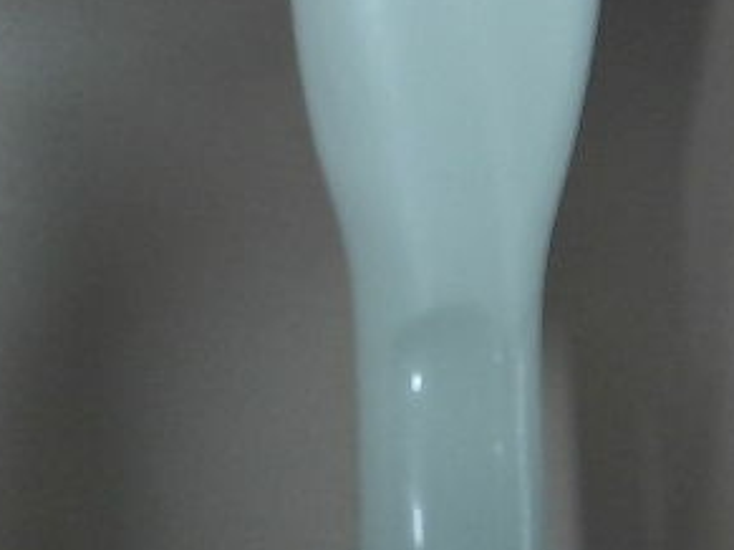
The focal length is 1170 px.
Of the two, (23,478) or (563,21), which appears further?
(23,478)

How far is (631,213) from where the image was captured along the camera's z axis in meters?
0.223

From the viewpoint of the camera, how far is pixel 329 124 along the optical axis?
14.6cm

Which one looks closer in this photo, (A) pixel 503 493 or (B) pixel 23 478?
(A) pixel 503 493

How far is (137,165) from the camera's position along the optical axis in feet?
0.743

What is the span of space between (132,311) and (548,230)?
11.0cm

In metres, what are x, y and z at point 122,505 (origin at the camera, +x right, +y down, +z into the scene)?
(-0.050, 0.047, 0.241)

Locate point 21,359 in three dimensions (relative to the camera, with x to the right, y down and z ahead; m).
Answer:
(-0.069, 0.017, 0.236)

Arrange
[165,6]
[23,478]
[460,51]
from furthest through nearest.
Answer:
[23,478] > [165,6] > [460,51]

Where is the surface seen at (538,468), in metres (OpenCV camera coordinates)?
(0.022, 0.024, 0.150)

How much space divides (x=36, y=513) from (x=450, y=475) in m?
0.128

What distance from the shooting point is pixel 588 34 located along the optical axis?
0.144 metres

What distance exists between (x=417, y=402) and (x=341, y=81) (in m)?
0.040

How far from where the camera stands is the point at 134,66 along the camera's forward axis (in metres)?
0.222

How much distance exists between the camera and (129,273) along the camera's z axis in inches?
9.10

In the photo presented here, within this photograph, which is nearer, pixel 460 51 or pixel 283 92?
pixel 460 51

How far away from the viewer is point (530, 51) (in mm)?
139

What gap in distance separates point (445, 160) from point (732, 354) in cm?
11.1

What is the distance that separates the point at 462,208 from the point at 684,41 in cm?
9.5

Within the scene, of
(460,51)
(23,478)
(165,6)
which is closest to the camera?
(460,51)

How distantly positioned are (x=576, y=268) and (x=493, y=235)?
87 millimetres

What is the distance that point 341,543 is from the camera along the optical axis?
0.241 meters

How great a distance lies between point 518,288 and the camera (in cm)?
14.5
